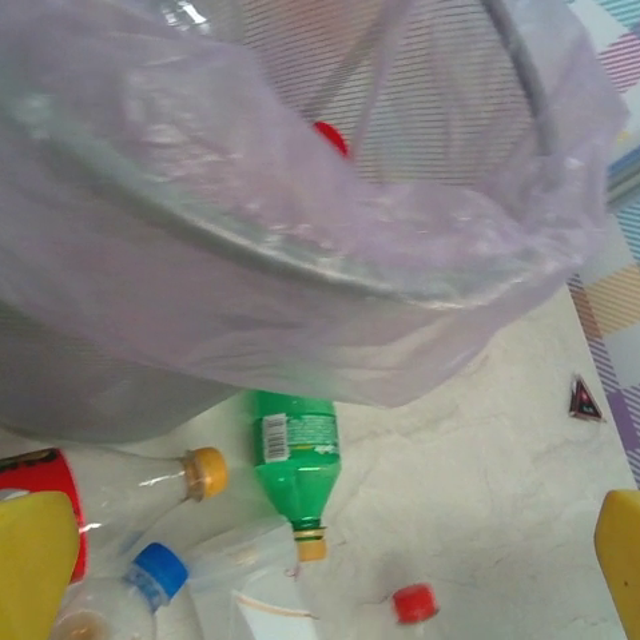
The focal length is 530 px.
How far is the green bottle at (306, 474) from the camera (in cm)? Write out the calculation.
Real size ≈ 5.4 cm
Edge pixels: (260, 478), (338, 472)
Size in the image = √((338 - 260)² + (478 - 472)²) = 78 px
Depth = focal length · real size / size in the image = 530 · 5.4 / 78 = 36.7 cm
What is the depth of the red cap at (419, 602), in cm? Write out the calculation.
Real size ≈ 3.0 cm
Edge pixels: (396, 609), (434, 598)
Size in the image = √((434 - 396)² + (609 - 598)²) = 40 px
Depth = focal length · real size / size in the image = 530 · 3.0 / 40 = 39.8 cm
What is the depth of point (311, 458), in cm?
35.0
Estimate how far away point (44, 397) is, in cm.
22.9
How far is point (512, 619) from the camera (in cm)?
46.8
